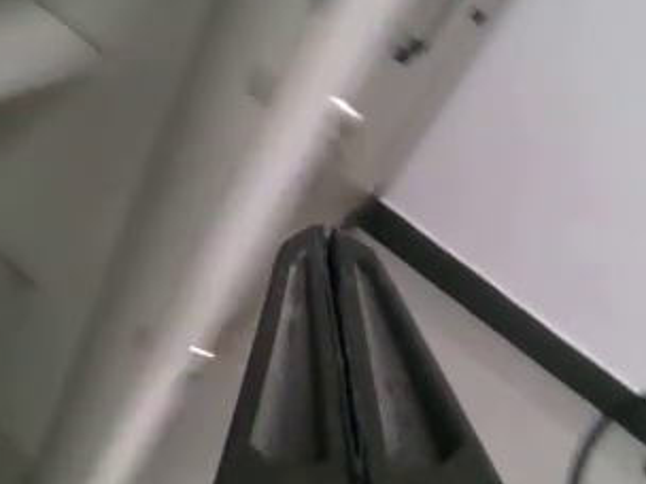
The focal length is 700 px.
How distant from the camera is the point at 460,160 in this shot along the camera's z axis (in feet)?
3.99

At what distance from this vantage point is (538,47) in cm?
109.7

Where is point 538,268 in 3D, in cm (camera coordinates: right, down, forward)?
(36.7, 4.9, 123.3)

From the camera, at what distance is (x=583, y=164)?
113.8 cm

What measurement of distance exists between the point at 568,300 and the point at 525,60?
1.363ft

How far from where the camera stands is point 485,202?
48.24 inches

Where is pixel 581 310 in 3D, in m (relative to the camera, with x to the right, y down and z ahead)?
(0.441, 0.122, 1.232)

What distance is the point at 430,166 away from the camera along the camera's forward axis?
1.24m

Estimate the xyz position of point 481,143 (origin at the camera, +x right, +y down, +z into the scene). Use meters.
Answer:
(0.257, -0.161, 1.189)

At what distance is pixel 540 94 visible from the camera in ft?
3.68

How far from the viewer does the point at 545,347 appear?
1.22 m

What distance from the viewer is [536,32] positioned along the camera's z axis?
3.579 ft

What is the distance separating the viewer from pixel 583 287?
1.22 m

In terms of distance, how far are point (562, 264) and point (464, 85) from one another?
0.34 metres
